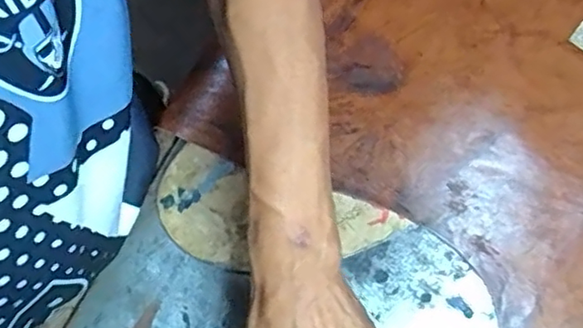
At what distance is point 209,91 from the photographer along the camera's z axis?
1.571 feet

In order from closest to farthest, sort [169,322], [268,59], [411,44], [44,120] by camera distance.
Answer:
[44,120] → [268,59] → [169,322] → [411,44]

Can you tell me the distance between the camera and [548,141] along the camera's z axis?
1.527ft

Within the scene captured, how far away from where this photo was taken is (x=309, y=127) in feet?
1.15

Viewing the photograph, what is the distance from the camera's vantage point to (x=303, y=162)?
1.154 ft

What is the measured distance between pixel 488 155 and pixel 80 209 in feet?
0.99

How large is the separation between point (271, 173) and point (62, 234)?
0.12 meters

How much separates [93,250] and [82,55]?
5.73 inches

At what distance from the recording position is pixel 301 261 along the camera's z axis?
0.35 meters

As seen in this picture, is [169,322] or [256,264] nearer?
[256,264]

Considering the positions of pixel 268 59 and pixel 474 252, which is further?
pixel 474 252

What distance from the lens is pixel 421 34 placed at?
1.611ft

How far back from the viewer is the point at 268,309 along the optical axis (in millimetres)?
359

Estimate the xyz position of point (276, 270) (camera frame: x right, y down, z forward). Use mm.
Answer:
(-9, 63, 357)

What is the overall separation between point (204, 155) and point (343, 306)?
16.9 centimetres

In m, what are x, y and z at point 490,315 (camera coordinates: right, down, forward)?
(0.144, 0.110, 0.431)

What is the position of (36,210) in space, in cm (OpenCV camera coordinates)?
(-13.2, 2.4, 31.0)

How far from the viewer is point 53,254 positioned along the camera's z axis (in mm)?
343

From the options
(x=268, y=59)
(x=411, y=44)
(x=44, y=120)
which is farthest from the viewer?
(x=411, y=44)

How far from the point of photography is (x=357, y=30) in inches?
19.79

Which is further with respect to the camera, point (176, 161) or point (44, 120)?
point (176, 161)

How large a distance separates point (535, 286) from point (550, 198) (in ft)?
0.23

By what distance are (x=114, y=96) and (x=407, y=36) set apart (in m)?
0.27
